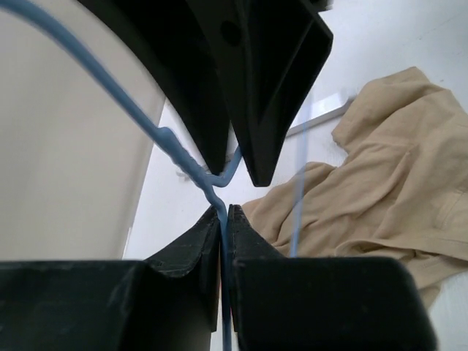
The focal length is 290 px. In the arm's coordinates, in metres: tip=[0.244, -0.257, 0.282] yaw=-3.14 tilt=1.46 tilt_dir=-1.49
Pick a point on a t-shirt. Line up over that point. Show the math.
T-shirt: pixel (387, 183)
Spot straight below the gripper: (363, 286)
Gap right in the image ≈ 0.058 m
Gap up in the image ≈ 0.113 m
Image right, in the arm's axes = (cos(yaw), sin(yaw)) = (cos(-3.14), sin(-3.14)) = (-1.000, -0.002)
Image up, in the arm's axes = (-sin(yaw), cos(yaw)) = (0.002, -1.000)
Move = gap right × image right + gap up × image up = 0.058 × (-1.000, -0.002) + 0.113 × (0.002, -1.000) = (-0.058, -0.113) m
New position = tip + move = (0.244, -0.257) + (-0.058, -0.113) = (0.186, -0.370) m
Distance to move = √((-0.058)² + (-0.113)²) = 0.127 m
Lined up before moving (within 0.02 m)? 0.127 ≥ 0.02, so no
